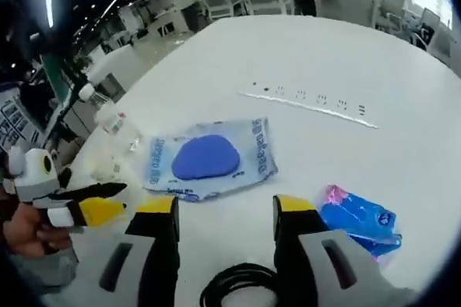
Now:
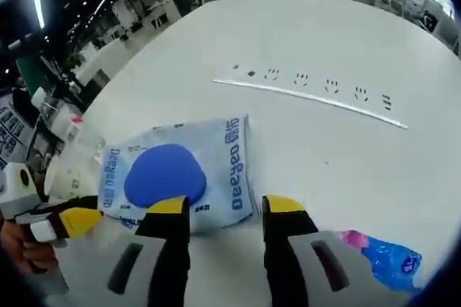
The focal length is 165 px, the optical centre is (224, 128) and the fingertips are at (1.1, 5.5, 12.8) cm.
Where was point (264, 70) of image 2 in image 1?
[275, 87]
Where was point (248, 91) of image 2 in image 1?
[265, 102]
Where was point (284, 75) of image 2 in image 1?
[291, 89]
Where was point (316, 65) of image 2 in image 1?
[320, 83]
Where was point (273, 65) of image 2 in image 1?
[282, 82]
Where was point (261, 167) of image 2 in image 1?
[278, 151]
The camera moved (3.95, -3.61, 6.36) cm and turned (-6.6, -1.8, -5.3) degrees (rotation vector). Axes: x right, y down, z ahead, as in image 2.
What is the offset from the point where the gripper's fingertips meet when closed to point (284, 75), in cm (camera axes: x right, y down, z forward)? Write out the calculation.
Same point in image 1: (291, 89)
Lens distortion: too large to triangulate
Depth by eye ≈ 23.5 cm
Right of the camera ≈ 9.3 cm
Down from the camera ≈ -8.2 cm
From the fingertips = (right, down, depth) − fingertips = (9.3, -8.2, 23.5) − (1.1, 5.5, 12.8) = (8.2, -13.7, 10.7) cm
Between the fingers? no
